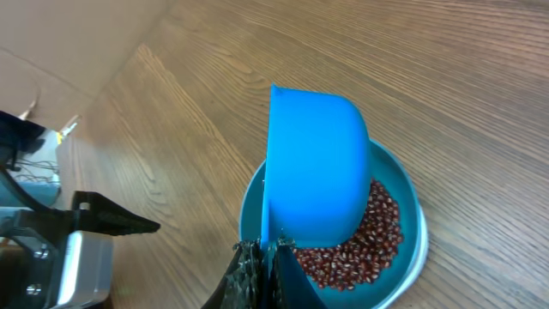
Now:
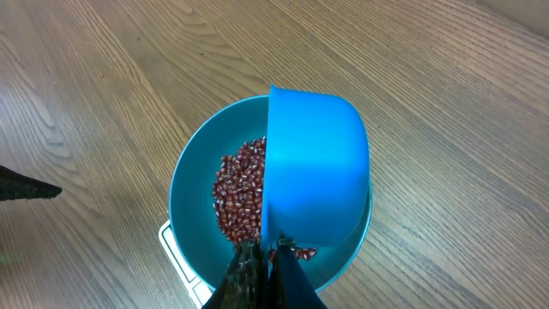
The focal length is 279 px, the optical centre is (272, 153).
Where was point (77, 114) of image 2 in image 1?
[170, 168]
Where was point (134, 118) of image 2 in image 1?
[212, 167]
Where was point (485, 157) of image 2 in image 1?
out of view
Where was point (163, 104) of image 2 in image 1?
[234, 151]
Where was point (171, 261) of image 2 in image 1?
hidden
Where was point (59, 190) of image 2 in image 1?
[159, 226]
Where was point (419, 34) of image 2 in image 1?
[464, 50]
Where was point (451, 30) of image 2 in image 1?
[501, 38]
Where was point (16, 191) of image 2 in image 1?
[132, 228]
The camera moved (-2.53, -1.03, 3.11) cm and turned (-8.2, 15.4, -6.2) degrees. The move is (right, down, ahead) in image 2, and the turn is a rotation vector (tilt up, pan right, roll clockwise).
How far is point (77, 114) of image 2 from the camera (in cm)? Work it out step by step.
In image 1: (170, 168)
Lens distortion: small
Corrected for the turn = (170, 168) rotated by (8.2, -15.4, 6.2) degrees = (73, 110)
Shift in x = 73 - 77 = -4 px, too small to triangulate
Depth ~ 43.1 cm
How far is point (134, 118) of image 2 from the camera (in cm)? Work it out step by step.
In image 1: (212, 167)
Lens distortion: small
Corrected for the turn = (212, 167) rotated by (8.2, -15.4, 6.2) degrees = (127, 115)
Shift in x = 127 - 134 = -7 px, too small to triangulate
Depth ~ 40.2 cm
